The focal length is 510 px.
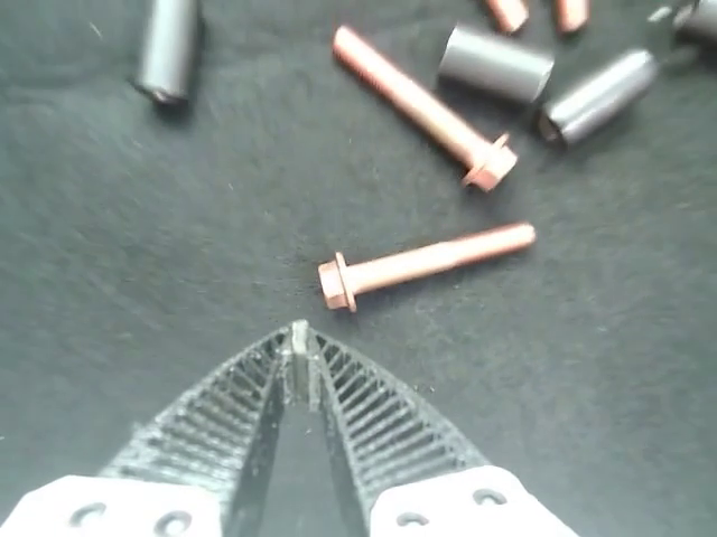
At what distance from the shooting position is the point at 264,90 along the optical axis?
0.605 feet

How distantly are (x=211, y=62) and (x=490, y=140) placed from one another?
4.08 inches

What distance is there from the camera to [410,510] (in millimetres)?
73

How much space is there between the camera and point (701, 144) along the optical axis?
0.594ft

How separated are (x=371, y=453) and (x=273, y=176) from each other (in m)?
0.123

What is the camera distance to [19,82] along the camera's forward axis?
187mm

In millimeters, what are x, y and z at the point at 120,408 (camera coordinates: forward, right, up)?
(195, -86, -56)

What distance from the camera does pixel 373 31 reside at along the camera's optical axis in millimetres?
178

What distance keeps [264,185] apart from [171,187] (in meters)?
0.034

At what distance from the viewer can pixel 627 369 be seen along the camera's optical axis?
0.187 meters

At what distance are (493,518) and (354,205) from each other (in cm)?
12.9

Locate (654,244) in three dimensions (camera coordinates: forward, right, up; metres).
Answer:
(0.184, 0.110, 0.006)

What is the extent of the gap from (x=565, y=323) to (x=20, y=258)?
204mm

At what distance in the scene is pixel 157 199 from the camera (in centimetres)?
18.9

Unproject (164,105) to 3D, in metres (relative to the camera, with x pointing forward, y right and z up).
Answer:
(0.186, -0.066, 0.057)

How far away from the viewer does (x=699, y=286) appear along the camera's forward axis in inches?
7.27

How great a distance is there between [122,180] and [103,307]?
0.158 ft

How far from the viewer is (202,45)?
0.599ft
